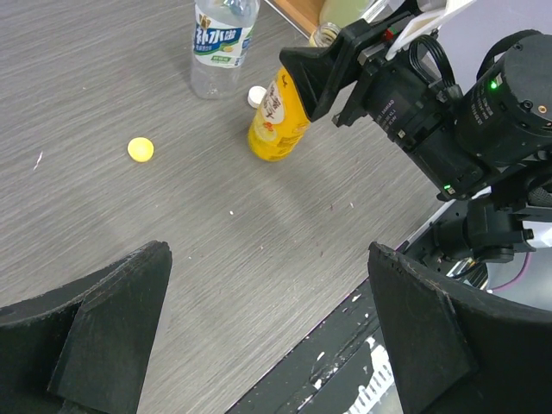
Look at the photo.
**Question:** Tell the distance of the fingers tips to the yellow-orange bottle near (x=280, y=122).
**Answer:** 28.6 centimeters away.

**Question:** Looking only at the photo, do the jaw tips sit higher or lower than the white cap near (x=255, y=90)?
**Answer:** The jaw tips are lower in the photo.

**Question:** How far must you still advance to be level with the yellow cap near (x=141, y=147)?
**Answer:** About 25.9 centimeters.

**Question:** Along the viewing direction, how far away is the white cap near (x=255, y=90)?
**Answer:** Its depth is about 50.6 centimeters.

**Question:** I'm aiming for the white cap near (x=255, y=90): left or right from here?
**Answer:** I'd say left.

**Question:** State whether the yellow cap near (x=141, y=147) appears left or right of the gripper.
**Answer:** Left.

